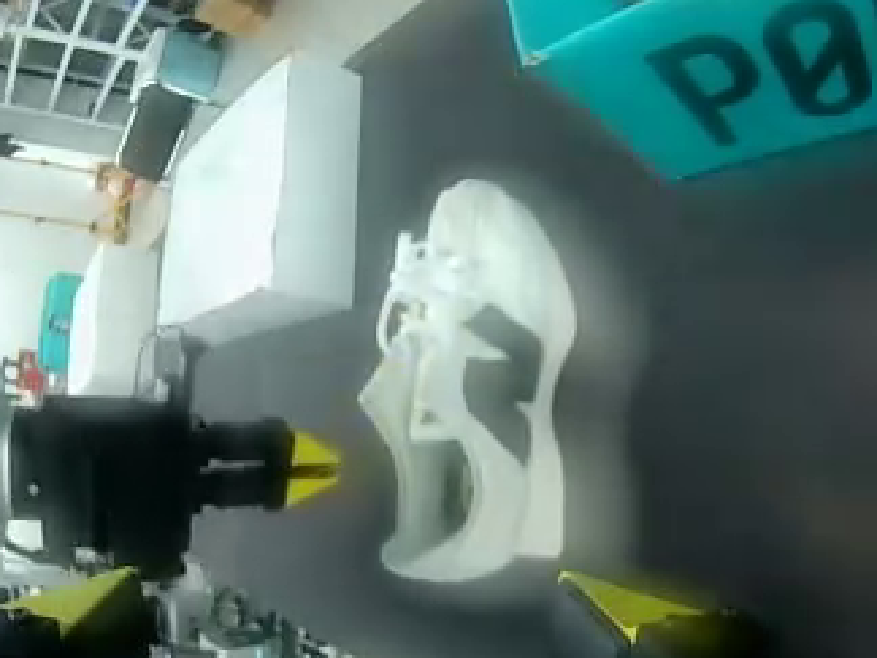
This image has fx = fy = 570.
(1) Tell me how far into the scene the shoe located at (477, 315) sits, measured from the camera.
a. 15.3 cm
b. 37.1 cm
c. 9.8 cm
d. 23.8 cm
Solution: b
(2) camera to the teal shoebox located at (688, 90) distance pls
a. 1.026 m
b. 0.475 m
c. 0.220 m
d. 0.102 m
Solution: c
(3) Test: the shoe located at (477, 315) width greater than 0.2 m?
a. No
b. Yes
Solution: a
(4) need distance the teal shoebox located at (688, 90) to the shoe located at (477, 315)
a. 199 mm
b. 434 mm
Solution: a
